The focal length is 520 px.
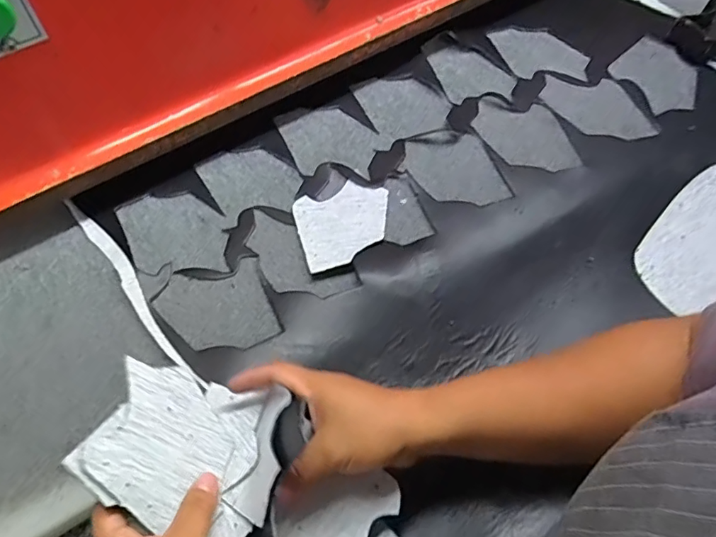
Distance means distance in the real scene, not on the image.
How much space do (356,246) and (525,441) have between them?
0.24 meters

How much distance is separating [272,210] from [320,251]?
3.16 inches

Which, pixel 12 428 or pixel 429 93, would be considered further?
pixel 429 93

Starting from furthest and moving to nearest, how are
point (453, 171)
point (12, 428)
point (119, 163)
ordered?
point (453, 171) > point (119, 163) > point (12, 428)

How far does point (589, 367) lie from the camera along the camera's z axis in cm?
37.8

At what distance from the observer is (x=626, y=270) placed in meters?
0.54

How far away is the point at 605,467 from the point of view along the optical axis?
11.11 inches

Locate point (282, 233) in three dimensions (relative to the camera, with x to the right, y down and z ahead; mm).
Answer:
(-81, -38, 549)

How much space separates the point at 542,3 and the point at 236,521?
0.74m

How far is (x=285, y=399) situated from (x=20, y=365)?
27.6 cm

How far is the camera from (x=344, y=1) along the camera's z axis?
1.871 feet

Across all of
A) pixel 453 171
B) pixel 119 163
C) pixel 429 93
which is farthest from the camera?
pixel 429 93

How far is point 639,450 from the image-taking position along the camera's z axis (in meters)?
0.27

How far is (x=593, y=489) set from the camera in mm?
281

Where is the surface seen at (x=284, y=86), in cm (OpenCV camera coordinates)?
(-8.4, -20.6, 57.8)

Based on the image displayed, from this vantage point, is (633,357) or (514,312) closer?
(633,357)

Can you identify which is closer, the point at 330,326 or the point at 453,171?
the point at 330,326

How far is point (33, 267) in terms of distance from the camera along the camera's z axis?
20.40 inches

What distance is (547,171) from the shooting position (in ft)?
1.96

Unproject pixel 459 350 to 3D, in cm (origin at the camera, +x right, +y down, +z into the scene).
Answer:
(9.4, 7.7, 49.3)

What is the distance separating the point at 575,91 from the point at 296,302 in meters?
0.43

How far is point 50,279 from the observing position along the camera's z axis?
51.3 centimetres

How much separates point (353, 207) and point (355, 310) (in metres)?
0.13
